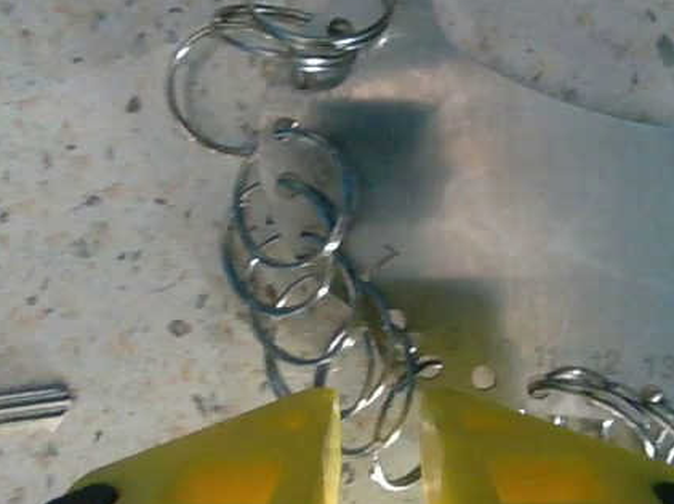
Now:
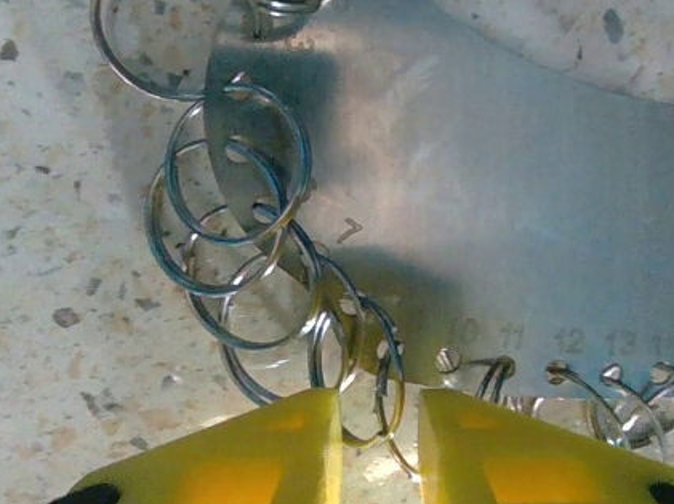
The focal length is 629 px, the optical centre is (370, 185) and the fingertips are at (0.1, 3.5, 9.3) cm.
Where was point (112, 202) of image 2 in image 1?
[215, 228]
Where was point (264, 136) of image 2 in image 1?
[311, 174]
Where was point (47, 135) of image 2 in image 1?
[163, 172]
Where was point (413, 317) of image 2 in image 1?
[449, 336]
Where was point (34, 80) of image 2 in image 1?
[153, 128]
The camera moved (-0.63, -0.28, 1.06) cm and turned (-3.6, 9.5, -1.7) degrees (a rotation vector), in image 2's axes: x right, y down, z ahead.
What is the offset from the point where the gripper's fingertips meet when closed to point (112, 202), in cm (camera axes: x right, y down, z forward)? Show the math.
Match in image 1: (215, 228)
Lens distortion: small
Corrected for the turn = (215, 228) rotated by (3.6, -9.5, 1.7) degrees = (98, 183)
Parallax in y = 183 − 202 = -19 px
Pixels from centre = 183 − 185 = -2 px
Depth = (focal length × move down − pixels from centre × move ahead) / parallax = (629 × (-0.28) − (-2) × 1.06) / (-19) = (-176.12 − (-2.12)) / (-19) = -174 / (-19) = 9.2 cm
Right of the camera = (x − centre x) × depth / focal length = (112 − 370) × 9.2 / 629 = -3.8 cm
Down from the camera = (y − centre y) × depth / focal length = (202 − 185) × 9.2 / 629 = 0.2 cm
Offset = (right, down, depth) − fingertips = (-3.8, 0.2, 9.2) − (0.1, 3.5, 9.3) = (-3.9, -3.3, -0.1) cm
Is that point where the fingertips would close? no
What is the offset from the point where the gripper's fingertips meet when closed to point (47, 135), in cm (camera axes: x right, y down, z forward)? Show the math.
Match in image 1: (163, 172)
Lens distortion: small
Corrected for the turn = (163, 172) rotated by (3.6, -9.5, 1.7) degrees = (40, 122)
Parallax in y = 122 − 135 = -13 px
Pixels from centre = 122 − 185 = -63 px
Depth = (focal length × move down − pixels from centre × move ahead) / parallax = (629 × (-0.28) − (-63) × 1.06) / (-13) = (-176.12 − (-66.78)) / (-13) = -109.34 / (-13) = 8.4 cm
Right of the camera = (x − centre x) × depth / focal length = (47 − 370) × 8.4 / 629 = -4.3 cm
Down from the camera = (y − centre y) × depth / focal length = (135 − 185) × 8.4 / 629 = -0.7 cm
Offset = (right, down, depth) − fingertips = (-4.3, -0.7, 8.4) − (0.1, 3.5, 9.3) = (-4.4, -4.2, -0.9) cm
Is that point where the fingertips would close? no
